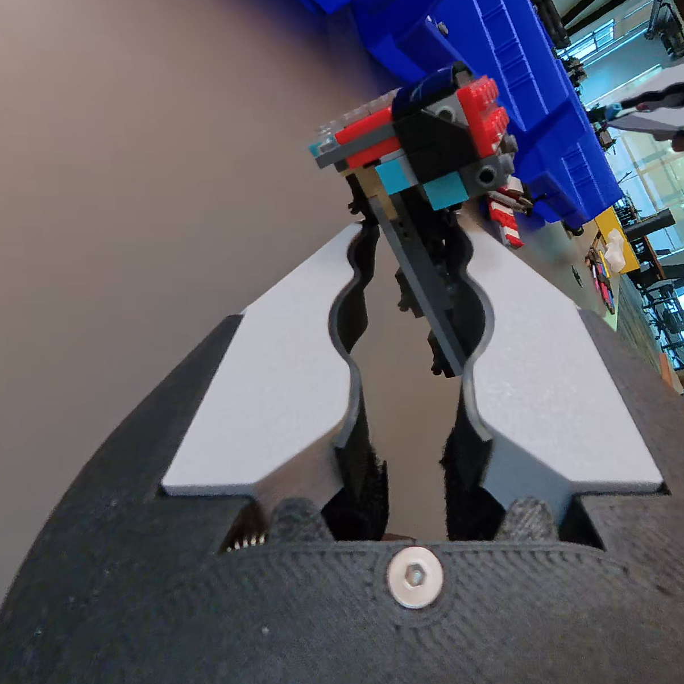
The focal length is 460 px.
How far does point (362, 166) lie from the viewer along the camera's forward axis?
0.361ft

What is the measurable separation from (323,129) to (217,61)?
10.9 cm

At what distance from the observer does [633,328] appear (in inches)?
149.59

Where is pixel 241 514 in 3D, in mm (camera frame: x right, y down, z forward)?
(-12, 21, 68)

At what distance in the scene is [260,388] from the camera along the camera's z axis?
8.3 cm

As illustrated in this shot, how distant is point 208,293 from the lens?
153mm

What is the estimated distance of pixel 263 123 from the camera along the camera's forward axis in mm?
197

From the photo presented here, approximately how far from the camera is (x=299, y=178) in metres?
0.20

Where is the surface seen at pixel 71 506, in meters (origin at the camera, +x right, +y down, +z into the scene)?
(-0.035, 0.020, 0.072)

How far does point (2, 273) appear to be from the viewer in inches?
4.52

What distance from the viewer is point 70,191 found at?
0.13m

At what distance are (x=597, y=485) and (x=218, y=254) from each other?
0.13 m

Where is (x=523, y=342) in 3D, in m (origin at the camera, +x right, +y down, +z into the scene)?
(0.035, -0.001, 0.083)

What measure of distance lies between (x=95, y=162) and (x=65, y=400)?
6.7 centimetres

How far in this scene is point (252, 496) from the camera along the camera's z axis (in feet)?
0.23
